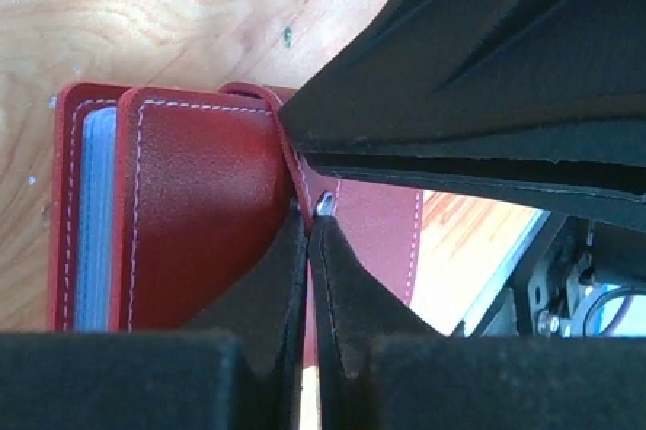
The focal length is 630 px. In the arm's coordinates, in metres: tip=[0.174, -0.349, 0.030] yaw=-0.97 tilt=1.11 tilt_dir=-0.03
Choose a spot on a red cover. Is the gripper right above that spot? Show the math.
Red cover: pixel (211, 180)
Going straight down, the gripper lands at: (312, 228)
Error right in the picture ≈ -0.029 m
Error up in the picture ≈ 0.014 m
Picture right, in the arm's axes = (cos(yaw), sin(yaw)) = (cos(-0.97), sin(-0.97)) = (0.565, -0.825)
Picture up, in the arm's axes = (-sin(yaw), cos(yaw)) = (0.825, 0.565)
Move = error right · picture right + error up · picture up = -0.029 · (0.565, -0.825) + 0.014 · (0.825, 0.565) = (-0.005, 0.032) m
Target = tip + move = (0.174, -0.349) + (-0.005, 0.032) = (0.169, -0.317) m
Distance to move = √((-0.005)² + 0.032²) = 0.032 m
Lined up (within 0.02 m)? 0.032 ≥ 0.02, so no
